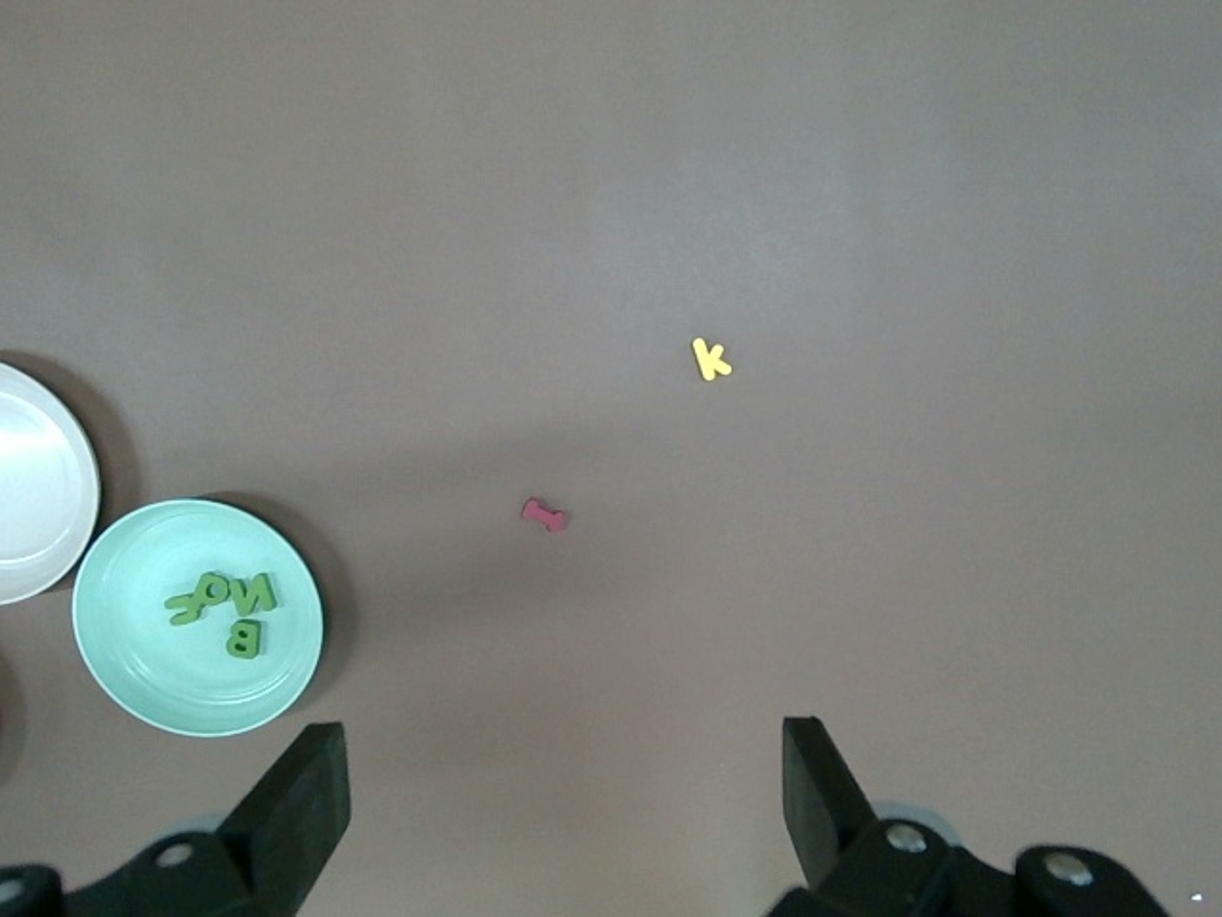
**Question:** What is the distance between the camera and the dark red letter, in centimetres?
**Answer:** 59

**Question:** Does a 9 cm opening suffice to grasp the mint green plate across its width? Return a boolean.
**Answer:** False

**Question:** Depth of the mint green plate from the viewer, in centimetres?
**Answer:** 60

